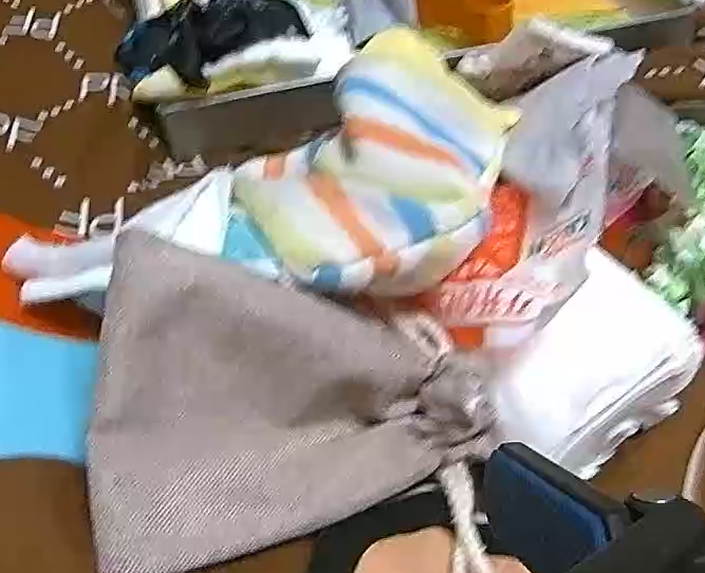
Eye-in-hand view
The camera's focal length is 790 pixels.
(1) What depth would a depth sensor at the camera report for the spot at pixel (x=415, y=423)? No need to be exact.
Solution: approx. 11 inches
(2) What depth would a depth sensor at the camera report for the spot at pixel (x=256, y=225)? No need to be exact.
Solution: approx. 11 inches
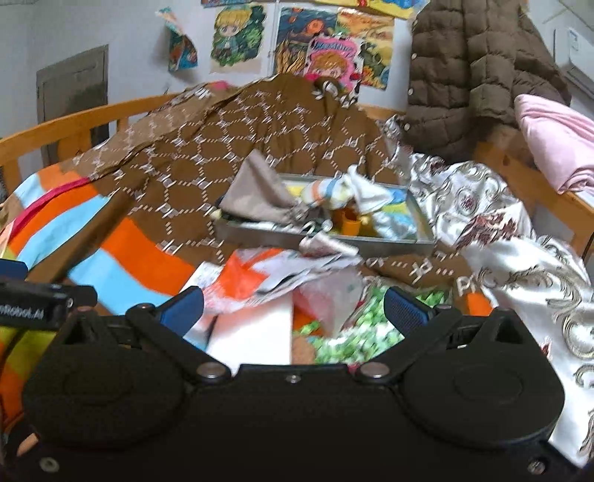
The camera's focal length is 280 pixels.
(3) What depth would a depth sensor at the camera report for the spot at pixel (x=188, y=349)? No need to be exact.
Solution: approx. 3 inches
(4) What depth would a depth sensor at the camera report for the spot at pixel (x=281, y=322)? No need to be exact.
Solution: approx. 12 inches
